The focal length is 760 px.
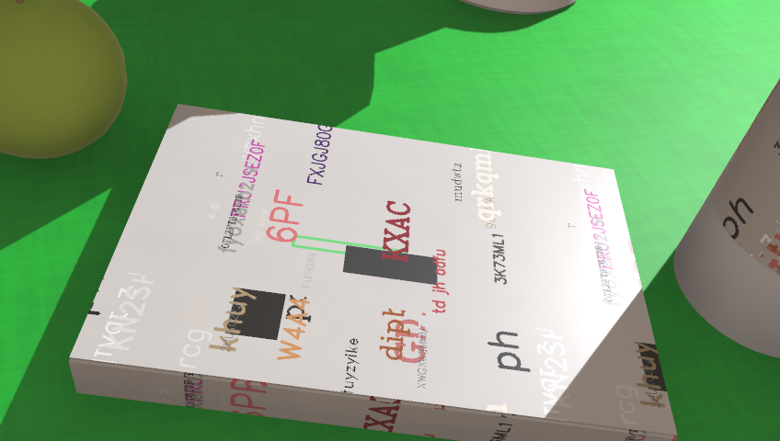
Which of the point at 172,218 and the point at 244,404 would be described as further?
the point at 172,218

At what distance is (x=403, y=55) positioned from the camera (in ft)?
1.390

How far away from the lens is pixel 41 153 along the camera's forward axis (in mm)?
305

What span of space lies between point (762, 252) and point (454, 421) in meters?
0.134

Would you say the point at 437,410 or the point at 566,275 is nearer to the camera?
the point at 437,410

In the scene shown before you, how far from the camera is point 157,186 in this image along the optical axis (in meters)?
0.296

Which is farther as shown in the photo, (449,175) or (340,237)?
(449,175)

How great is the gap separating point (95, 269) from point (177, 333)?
5.9 cm

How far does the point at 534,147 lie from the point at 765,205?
0.417 feet

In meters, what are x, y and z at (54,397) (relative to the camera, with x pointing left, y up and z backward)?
(0.110, -0.058, -0.249)

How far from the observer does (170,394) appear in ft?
0.816

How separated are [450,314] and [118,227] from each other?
0.453ft

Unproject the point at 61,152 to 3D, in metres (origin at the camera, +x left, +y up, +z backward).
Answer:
(0.134, 0.028, -0.309)

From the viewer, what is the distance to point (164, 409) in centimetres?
25.1

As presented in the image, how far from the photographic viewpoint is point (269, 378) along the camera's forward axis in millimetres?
243

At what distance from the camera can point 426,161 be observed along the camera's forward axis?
33.2 centimetres

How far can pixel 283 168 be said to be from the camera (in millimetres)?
315
